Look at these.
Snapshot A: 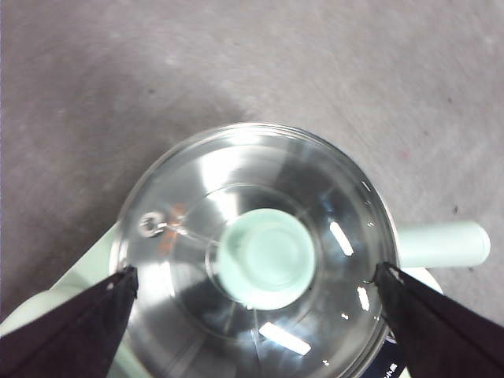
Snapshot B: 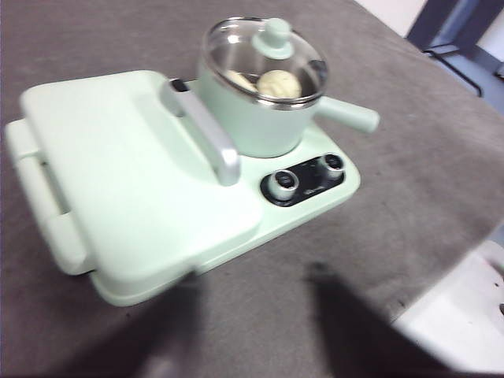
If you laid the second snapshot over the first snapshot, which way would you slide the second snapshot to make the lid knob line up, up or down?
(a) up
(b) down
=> b
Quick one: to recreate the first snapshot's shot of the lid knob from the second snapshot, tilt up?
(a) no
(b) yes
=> b
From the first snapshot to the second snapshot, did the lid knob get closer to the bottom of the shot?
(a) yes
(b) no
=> b
